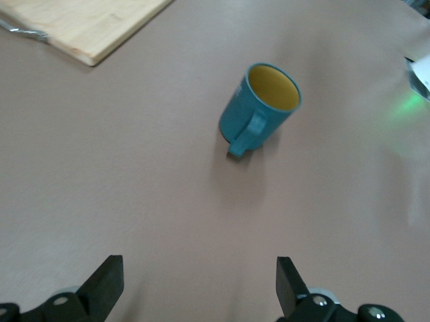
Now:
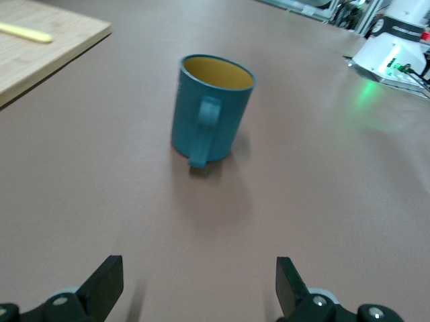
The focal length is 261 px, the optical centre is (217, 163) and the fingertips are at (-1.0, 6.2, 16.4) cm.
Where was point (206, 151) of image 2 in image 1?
[245, 147]
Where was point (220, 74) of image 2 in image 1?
[274, 90]
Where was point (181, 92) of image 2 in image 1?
[240, 96]
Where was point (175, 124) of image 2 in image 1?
[226, 114]
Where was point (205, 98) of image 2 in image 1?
[257, 111]
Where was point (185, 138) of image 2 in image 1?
[231, 129]
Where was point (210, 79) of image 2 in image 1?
[265, 94]
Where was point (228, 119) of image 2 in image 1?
[269, 127]
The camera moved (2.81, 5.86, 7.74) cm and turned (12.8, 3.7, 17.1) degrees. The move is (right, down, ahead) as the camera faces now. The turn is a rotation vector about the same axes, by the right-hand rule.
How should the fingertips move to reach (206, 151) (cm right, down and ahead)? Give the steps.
Match in image 1: (245, 147)
Lens distortion: small
Without the rotation = (245, 147) rotated by (-12.8, -3.7, -17.1) degrees = (231, 200)
Parallax in y = 200 − 151 = 49 px
Pixels from centre = 200 − 163 = 37 px
Depth = (focal length × move down − pixels from centre × move ahead) ÷ parallax = (261 × 5.86 − 37 × 7.74) ÷ 49 = (1529.46 − 286.38) ÷ 49 = 1243.08 ÷ 49 = 25.4 cm
Right of the camera = (x − centre x) × depth ÷ focal length = (206 − 217) × 25.4 ÷ 261 = -1.1 cm
Down from the camera = (y − centre y) × depth ÷ focal length = (151 − 163) × 25.4 ÷ 261 = -1.2 cm
Offset = (right, down, depth) − fingertips = (-1.1, -1.2, 25.4) − (-1.0, 6.2, 16.4) = (-0.1, -7.4, 9.0) cm
Is that point where the fingertips would close? no
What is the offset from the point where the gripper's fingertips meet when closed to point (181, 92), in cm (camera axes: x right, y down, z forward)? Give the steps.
Match in image 1: (240, 96)
Lens distortion: small
Without the rotation = (240, 96) rotated by (-12.8, -3.7, -17.1) degrees = (211, 154)
Parallax in y = 154 − 92 = 62 px
Pixels from centre = 154 − 163 = -9 px
Depth = (focal length × move down − pixels from centre × move ahead) ÷ parallax = (261 × 5.86 − (-9) × 7.74) ÷ 62 = (1529.46 − (-69.66)) ÷ 62 = 1599.12 ÷ 62 = 25.8 cm
Right of the camera = (x − centre x) × depth ÷ focal length = (181 − 217) × 25.8 ÷ 261 = -3.6 cm
Down from the camera = (y − centre y) × depth ÷ focal length = (92 − 163) × 25.8 ÷ 261 = -7.0 cm
Offset = (right, down, depth) − fingertips = (-3.6, -7.0, 25.8) − (-1.0, 6.2, 16.4) = (-2.6, -13.2, 9.4) cm
Is that point where the fingertips would close? no
